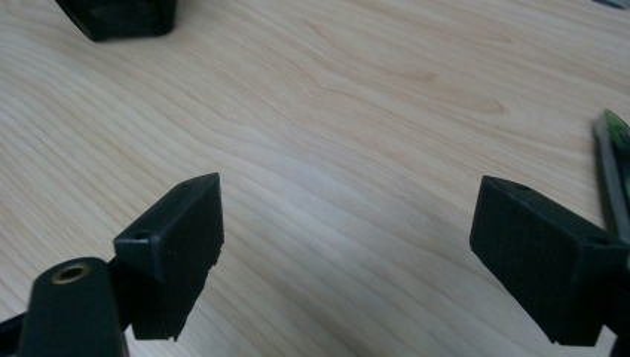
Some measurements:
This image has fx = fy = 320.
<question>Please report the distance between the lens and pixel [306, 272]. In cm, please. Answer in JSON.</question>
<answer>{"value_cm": 13.0}</answer>
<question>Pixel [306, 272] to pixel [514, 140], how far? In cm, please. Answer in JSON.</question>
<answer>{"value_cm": 12.5}</answer>
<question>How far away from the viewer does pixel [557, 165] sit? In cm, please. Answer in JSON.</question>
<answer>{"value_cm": 15.6}</answer>
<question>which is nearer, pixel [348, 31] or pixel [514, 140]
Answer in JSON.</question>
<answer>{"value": "pixel [514, 140]"}</answer>
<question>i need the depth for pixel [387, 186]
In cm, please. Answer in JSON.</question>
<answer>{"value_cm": 15.1}</answer>
